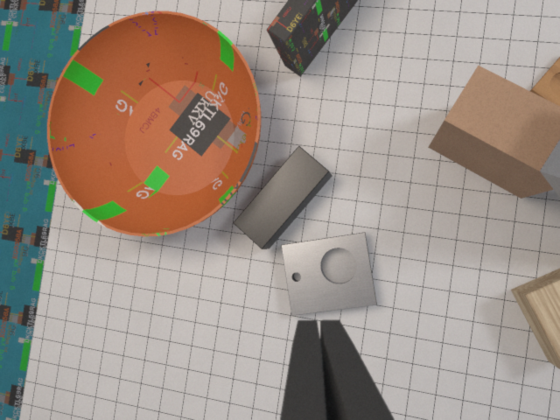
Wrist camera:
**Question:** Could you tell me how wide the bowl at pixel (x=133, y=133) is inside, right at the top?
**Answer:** 18.9 cm

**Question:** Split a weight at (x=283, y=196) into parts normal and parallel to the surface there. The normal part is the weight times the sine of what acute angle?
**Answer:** 90 degrees

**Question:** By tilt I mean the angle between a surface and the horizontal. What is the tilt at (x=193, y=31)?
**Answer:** 68 degrees

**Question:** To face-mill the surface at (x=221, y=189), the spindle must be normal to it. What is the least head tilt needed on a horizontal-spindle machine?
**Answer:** 38 degrees

